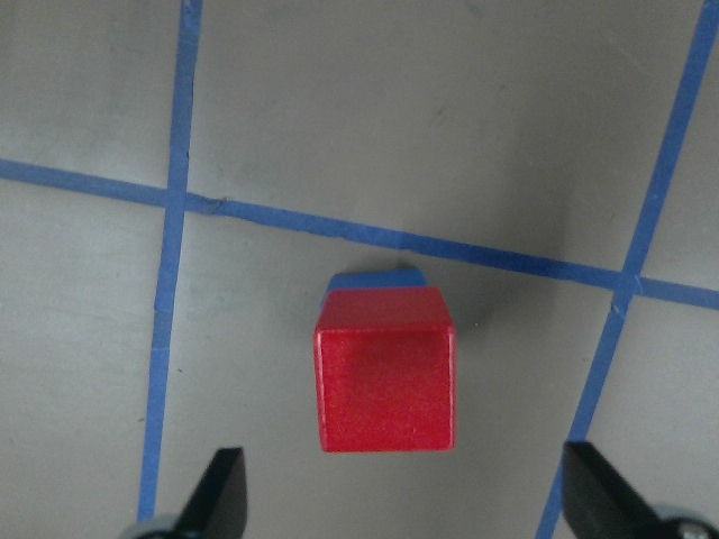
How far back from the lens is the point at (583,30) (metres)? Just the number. 0.242
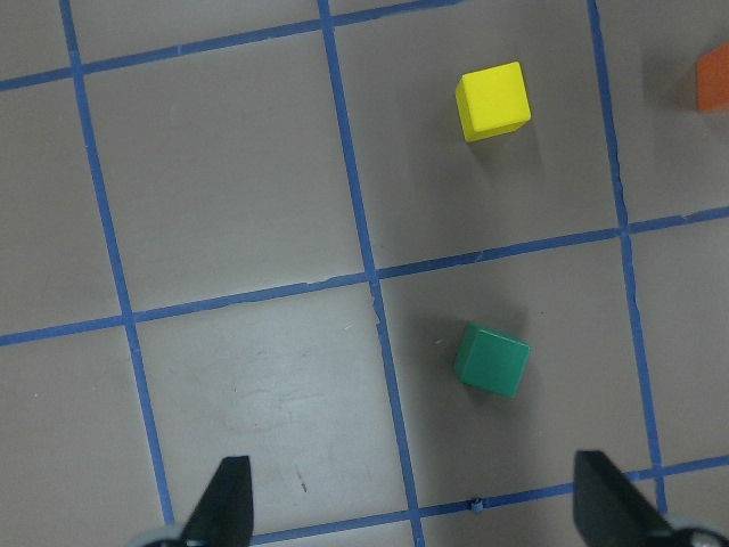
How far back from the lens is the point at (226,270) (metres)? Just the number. 0.506
